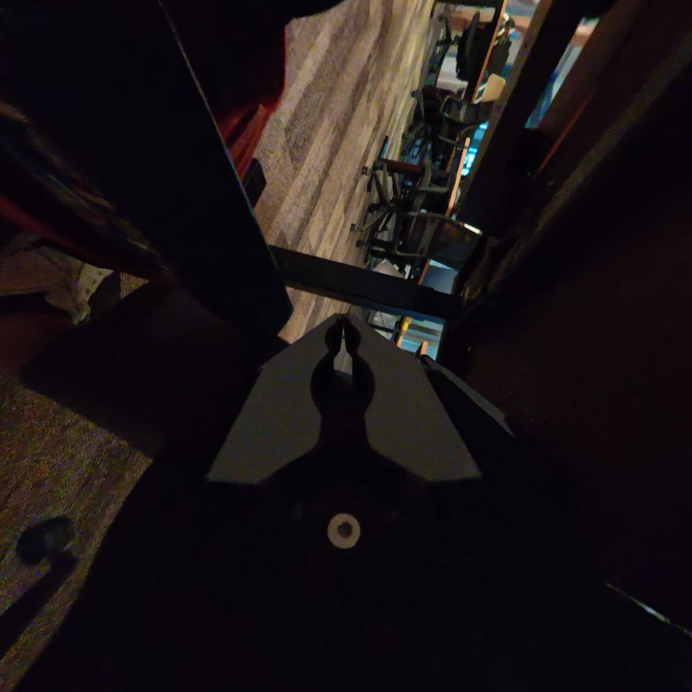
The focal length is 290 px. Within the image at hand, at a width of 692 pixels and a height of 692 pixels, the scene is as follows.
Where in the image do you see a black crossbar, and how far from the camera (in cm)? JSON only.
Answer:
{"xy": [359, 288], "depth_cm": 68.5}

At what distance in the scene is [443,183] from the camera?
2.338 meters

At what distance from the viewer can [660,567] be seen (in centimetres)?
16.9

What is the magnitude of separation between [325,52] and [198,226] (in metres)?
1.379

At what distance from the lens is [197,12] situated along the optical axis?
0.257 metres

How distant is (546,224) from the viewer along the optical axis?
35.3 centimetres

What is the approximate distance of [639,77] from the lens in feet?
1.080

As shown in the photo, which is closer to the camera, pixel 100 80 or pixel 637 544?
pixel 100 80

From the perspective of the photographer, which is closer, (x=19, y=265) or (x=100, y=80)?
(x=100, y=80)

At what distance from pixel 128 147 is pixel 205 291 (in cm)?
7.8

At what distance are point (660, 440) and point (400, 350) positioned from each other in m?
0.215

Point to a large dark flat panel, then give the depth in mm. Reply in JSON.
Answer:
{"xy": [148, 148], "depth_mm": 111}

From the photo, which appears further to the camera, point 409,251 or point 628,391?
point 409,251

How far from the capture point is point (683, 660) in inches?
4.75

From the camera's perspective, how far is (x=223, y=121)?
1.101 feet

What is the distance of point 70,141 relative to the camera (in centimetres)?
9.5

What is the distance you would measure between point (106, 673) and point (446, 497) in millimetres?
58

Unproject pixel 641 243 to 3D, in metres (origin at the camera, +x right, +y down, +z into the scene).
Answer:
(0.265, -0.092, 0.260)

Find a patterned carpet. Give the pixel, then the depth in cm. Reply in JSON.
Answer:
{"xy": [338, 111], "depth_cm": 134.1}

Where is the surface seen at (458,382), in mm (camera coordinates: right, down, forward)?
(106, 35, 272)
